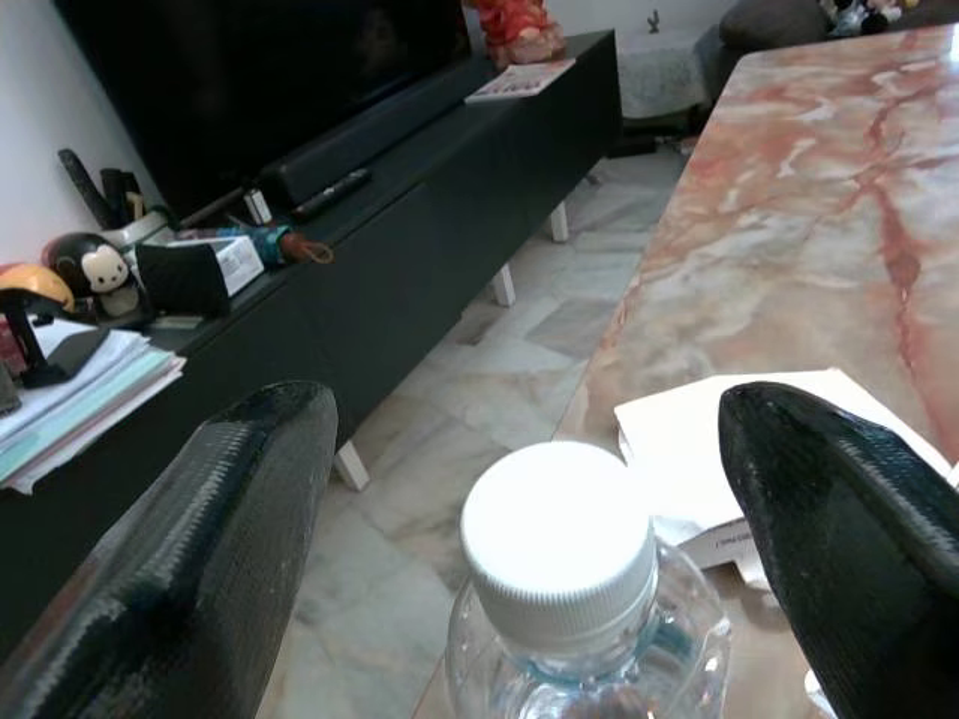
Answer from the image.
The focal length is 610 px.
Jaw opening for the white screw cap in centimeters?
Answer:
around 2.6 cm
